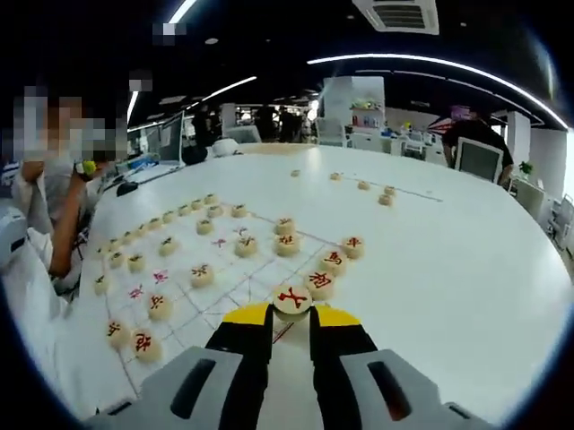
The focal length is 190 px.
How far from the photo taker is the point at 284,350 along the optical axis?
0.110m

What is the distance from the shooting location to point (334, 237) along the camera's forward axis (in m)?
0.233

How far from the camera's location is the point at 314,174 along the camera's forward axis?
497 millimetres

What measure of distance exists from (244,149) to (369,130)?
309.7 cm

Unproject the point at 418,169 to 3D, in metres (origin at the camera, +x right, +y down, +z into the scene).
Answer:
(0.474, -0.176, 0.570)

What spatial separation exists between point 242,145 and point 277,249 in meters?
1.310

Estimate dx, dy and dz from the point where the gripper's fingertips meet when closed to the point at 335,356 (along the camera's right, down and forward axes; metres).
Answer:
(0.006, -0.001, -0.070)

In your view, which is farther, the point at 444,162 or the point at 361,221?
the point at 444,162

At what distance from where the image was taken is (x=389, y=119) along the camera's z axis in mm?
3985

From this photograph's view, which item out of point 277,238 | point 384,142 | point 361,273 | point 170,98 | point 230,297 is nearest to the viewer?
point 230,297

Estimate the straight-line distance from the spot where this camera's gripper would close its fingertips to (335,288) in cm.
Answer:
4.7

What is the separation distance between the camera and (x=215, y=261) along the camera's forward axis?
19.9 centimetres

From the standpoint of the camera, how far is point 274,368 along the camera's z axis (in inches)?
3.82

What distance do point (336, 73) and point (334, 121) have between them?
9.474ft

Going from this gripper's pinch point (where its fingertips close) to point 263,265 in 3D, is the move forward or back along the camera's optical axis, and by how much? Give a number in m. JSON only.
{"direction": "forward", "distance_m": 0.065}

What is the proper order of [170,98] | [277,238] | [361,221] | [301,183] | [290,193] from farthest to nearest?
[170,98] > [301,183] > [290,193] > [361,221] > [277,238]

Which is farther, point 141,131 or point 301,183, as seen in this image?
point 141,131

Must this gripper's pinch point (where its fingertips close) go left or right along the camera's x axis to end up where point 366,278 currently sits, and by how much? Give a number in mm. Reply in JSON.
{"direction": "right", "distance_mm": 63}

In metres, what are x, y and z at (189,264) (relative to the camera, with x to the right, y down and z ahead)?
(-0.115, 0.054, 0.192)

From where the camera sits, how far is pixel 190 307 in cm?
14.0

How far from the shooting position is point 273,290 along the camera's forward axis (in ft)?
0.533

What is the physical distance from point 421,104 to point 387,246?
5565 millimetres

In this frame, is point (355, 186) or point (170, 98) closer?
point (355, 186)

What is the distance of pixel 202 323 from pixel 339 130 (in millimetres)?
2853

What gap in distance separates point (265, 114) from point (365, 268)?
5.015 metres

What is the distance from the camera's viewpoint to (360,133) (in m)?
3.165

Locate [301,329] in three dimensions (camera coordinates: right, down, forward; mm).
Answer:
(9, 85, 126)
